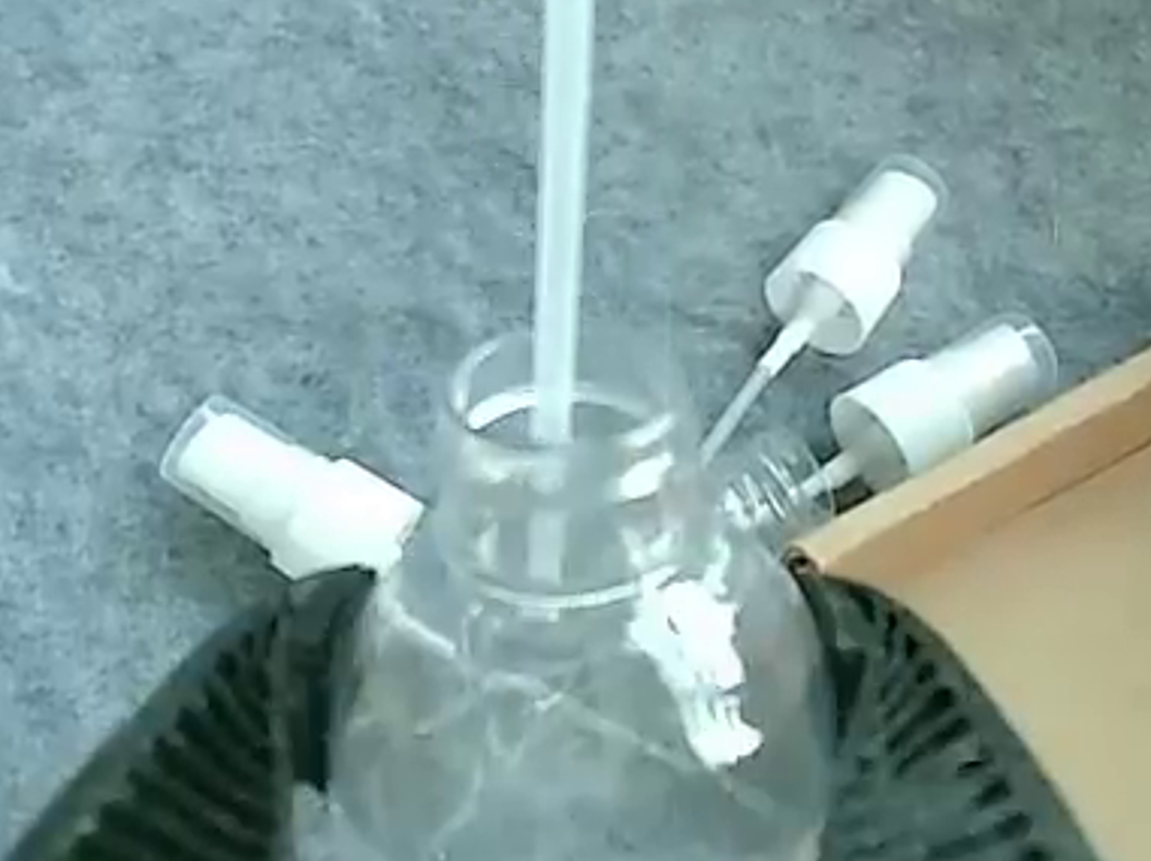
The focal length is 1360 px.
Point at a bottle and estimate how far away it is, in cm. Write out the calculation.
Position in the image: (584, 723)
Endpoints: (342, 702), (829, 702)
Apparent size = 829 − 342 = 487 px
True size ≈ 4.0 cm
Distance from the camera = focal length × true size ÷ apparent size = 1360 × 4.0 ÷ 487 = 11.2 cm
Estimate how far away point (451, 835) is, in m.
0.110
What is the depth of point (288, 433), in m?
0.254
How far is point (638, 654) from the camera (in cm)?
10.7
